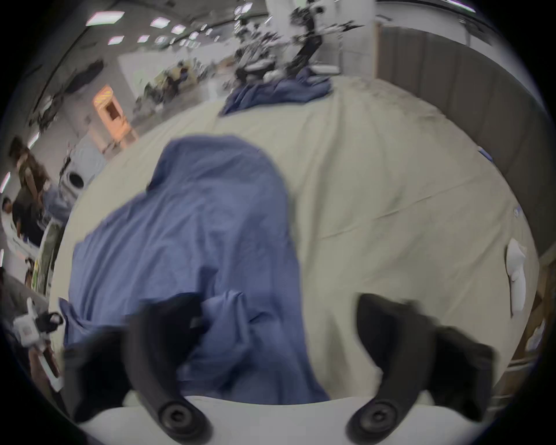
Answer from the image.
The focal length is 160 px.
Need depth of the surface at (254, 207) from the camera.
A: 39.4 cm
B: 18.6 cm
B
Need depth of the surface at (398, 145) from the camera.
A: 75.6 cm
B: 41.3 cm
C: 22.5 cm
C
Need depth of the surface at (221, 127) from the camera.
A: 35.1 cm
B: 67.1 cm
A
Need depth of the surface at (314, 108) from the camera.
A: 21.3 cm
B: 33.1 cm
B
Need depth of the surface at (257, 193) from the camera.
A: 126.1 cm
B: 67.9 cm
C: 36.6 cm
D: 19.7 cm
D
